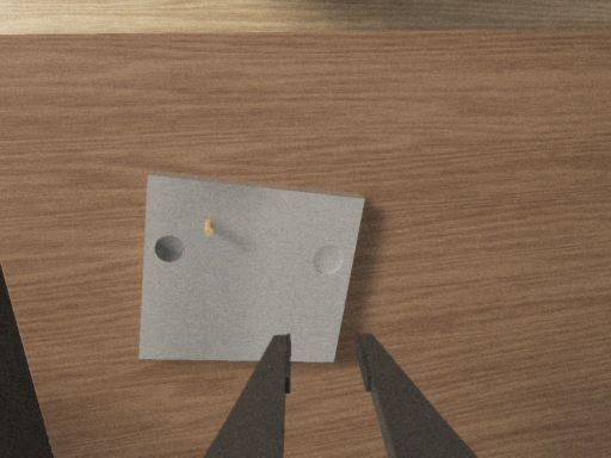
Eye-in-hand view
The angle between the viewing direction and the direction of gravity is 20°.
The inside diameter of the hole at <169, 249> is 2.1 cm.
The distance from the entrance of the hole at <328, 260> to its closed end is 0.4 cm.
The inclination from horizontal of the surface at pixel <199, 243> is 0°.
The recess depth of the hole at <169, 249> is 1.8 cm.
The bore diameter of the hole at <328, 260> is 2.6 cm.
